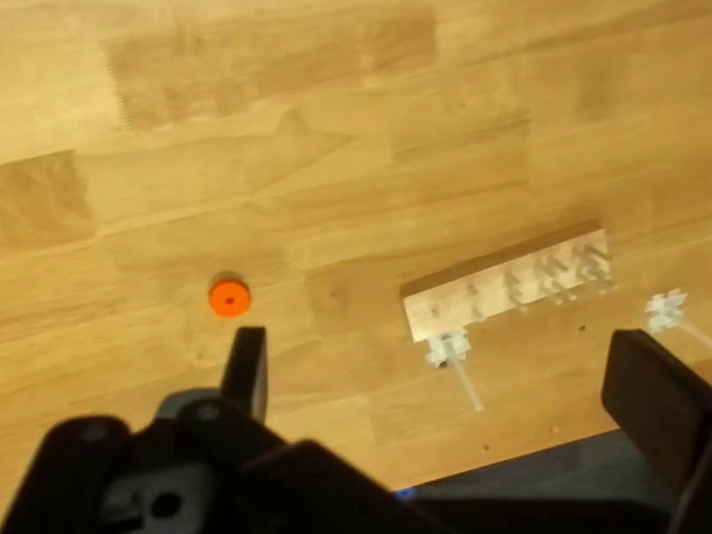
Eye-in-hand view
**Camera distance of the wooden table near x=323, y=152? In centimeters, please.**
about 56.0 centimeters

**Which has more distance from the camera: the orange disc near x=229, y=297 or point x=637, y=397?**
the orange disc near x=229, y=297

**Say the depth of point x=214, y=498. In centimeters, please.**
about 11.3 centimeters

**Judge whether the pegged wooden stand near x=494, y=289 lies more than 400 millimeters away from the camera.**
yes

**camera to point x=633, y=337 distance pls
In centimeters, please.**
about 15.2 centimeters

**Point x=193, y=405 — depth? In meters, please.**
about 0.113 meters

